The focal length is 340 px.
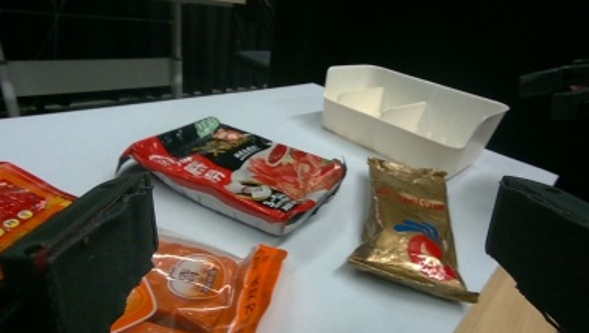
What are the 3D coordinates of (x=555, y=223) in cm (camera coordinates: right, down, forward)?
(5.3, 1.2, 6.9)

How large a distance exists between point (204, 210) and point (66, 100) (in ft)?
6.788

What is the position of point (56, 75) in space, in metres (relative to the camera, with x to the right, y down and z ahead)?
(-1.088, -0.417, 1.533)

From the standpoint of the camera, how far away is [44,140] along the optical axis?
0.373m

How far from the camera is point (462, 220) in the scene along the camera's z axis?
0.362 meters

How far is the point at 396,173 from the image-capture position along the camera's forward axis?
381mm

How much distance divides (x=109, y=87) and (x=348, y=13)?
49.36 inches

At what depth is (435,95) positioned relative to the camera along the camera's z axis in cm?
52.2

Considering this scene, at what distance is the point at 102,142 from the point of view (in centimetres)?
39.1

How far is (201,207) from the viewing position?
0.311m

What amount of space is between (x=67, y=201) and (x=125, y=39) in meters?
1.821

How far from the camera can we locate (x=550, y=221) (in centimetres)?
7.0

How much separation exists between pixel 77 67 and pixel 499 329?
6.106ft

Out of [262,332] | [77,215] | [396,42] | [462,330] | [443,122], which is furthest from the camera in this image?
[396,42]

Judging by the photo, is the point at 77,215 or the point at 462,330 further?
the point at 462,330

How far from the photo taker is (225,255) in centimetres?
23.2

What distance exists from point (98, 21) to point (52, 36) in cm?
22.3

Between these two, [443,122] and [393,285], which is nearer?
[393,285]

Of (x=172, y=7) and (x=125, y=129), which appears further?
(x=172, y=7)

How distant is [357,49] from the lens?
117.2 cm

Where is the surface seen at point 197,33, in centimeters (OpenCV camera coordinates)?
(-68.3, -93.4, 238.0)

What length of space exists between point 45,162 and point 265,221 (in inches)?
9.50

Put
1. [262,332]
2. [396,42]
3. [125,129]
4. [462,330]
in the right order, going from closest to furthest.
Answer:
[262,332] → [462,330] → [125,129] → [396,42]
